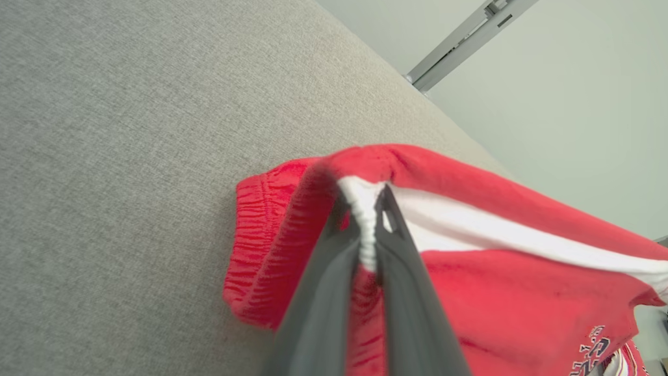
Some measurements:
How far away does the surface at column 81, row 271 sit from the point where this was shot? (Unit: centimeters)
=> 14 centimeters
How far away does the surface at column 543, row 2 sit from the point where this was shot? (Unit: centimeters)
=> 61 centimeters
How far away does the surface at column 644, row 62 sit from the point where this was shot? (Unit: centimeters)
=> 64 centimeters
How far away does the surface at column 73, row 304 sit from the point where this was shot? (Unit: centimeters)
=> 14 centimeters
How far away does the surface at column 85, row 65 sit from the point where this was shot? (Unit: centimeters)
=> 18 centimeters
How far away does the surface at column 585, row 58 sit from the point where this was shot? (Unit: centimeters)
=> 67 centimeters
